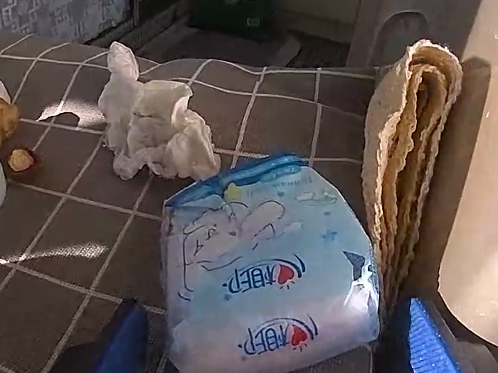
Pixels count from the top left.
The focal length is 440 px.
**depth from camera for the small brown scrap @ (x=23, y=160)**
About 16.8 centimeters from the camera.

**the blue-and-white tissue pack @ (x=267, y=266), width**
Maybe 5.5 centimeters.

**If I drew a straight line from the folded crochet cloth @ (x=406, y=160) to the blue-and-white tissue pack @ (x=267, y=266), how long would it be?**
They're about 6.9 centimeters apart.

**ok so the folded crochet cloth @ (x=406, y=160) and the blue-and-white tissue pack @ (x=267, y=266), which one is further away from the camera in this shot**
The folded crochet cloth is deeper.

